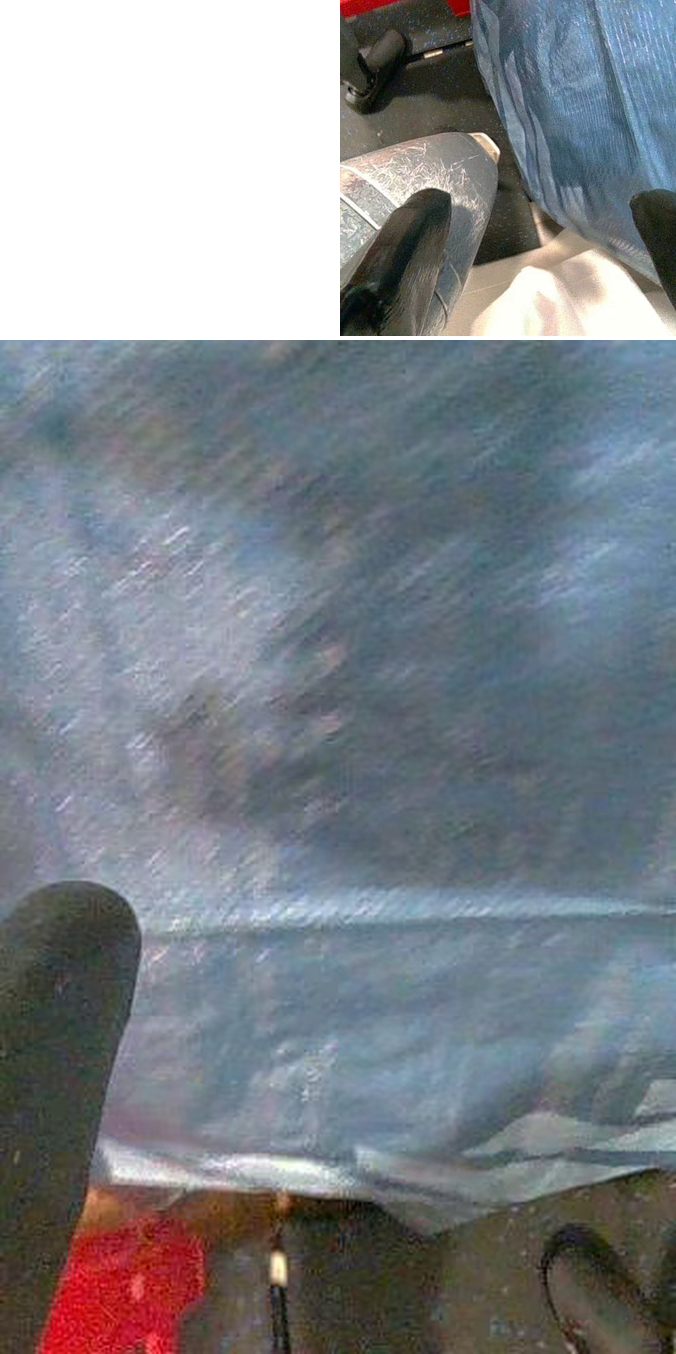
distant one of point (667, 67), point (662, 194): point (667, 67)
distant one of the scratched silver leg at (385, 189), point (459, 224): point (459, 224)
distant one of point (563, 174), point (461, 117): point (461, 117)
